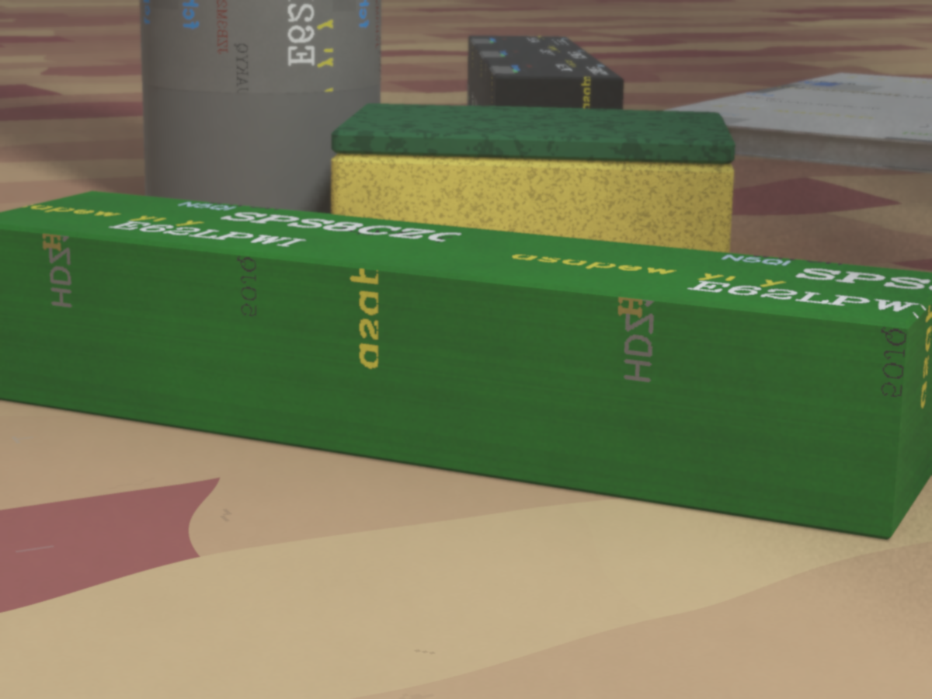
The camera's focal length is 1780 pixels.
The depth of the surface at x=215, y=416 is 33.1 centimeters.
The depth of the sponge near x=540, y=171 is 46.7 centimeters.
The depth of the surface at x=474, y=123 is 49.0 centimeters.
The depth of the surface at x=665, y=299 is 28.9 centimeters.
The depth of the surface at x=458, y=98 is 89.8 centimeters.
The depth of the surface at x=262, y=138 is 53.9 centimeters.
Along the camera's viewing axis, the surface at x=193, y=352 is 33.0 centimeters out.
